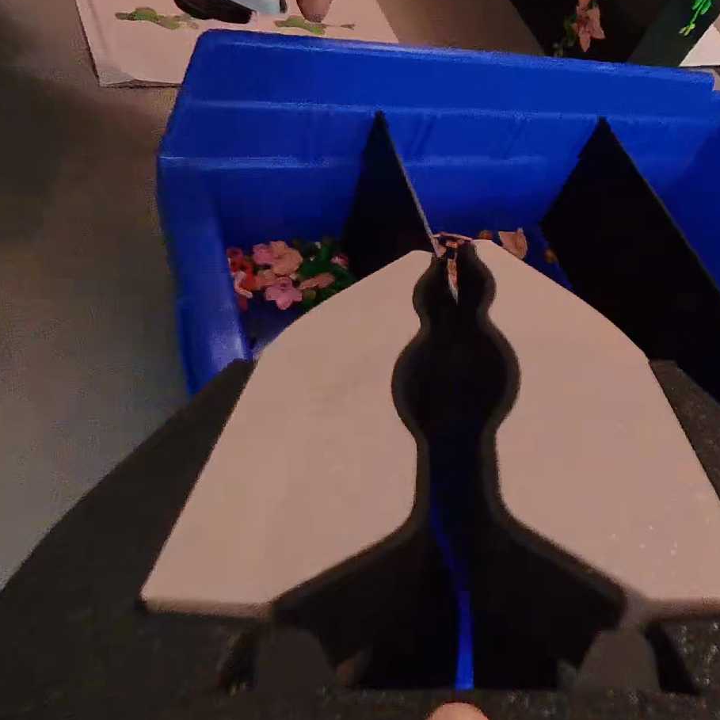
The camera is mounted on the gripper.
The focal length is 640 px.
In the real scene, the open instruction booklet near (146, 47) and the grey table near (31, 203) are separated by 11.1 centimetres, point to point.
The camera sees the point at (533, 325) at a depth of 9.8 centimetres.
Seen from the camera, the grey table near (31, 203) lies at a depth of 28.0 centimetres.
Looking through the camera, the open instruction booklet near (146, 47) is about 33.2 centimetres away.
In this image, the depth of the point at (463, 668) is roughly 18.9 centimetres.
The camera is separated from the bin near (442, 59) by 23.9 centimetres.
